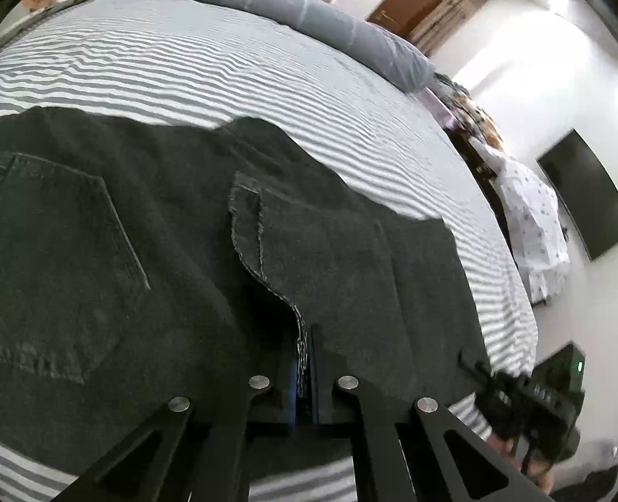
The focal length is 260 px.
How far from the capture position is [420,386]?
178 mm

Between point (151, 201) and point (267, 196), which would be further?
point (267, 196)

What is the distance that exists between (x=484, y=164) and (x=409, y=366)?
1875 mm

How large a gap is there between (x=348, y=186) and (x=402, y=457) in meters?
0.23

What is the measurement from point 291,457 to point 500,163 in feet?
6.22

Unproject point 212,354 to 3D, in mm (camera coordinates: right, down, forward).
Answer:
(-46, 50, 109)

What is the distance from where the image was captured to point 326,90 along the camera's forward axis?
14.76 inches

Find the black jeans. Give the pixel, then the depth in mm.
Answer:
(183, 241), 123 mm

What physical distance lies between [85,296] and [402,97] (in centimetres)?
102.1

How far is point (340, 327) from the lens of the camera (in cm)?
15.7

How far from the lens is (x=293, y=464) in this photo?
0.352ft

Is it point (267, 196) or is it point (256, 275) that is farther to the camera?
point (267, 196)

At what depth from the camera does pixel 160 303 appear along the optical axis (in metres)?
0.10

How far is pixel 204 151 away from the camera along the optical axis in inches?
5.96

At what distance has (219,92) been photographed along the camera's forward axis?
0.22m

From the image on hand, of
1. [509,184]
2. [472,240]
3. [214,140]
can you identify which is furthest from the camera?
[509,184]

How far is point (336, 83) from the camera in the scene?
1.399 feet

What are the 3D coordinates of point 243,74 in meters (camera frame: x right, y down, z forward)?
(-0.082, -0.230, 0.267)

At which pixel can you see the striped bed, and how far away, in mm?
[258,86], 269 mm
